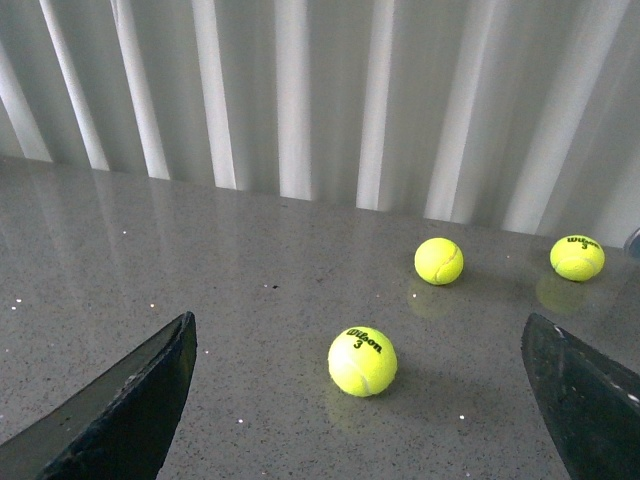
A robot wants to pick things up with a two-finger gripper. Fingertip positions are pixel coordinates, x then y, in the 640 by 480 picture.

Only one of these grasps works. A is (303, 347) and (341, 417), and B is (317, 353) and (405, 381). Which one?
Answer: B

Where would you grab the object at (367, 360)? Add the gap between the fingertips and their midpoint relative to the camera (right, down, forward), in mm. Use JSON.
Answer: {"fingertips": [[318, 355], [406, 371]], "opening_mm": 86, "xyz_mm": [41, 115, 388]}

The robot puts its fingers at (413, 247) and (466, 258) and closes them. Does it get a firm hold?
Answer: No

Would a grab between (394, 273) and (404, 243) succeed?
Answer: No

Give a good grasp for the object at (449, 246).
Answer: [[411, 257], [466, 268]]

